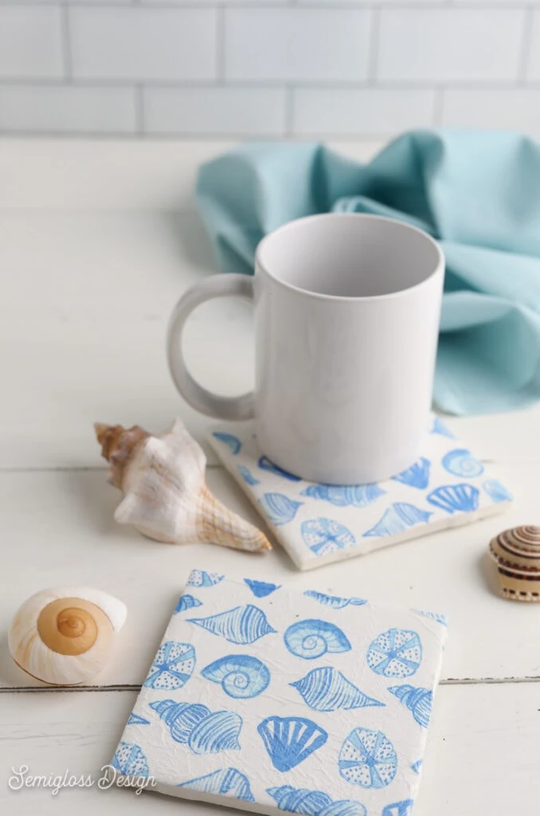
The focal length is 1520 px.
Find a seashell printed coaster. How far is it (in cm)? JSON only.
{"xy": [363, 504], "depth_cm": 66.7}
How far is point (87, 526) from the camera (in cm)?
66.2
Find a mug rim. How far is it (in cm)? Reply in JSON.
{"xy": [350, 297], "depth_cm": 66.2}
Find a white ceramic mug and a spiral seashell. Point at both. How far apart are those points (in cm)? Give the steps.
White ceramic mug: at (334, 345), depth ≈ 64.3 cm
Spiral seashell: at (65, 634), depth ≈ 58.3 cm
Offset across the image ≈ 15.5 cm
Depth offset = 64.3 - 58.3 = 6.0 cm
Distance = √(offset across the image² + depth offset²) = √(15.5² + 6.0²) = 16.6 cm
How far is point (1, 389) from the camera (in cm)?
75.2
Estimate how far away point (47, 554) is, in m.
0.644
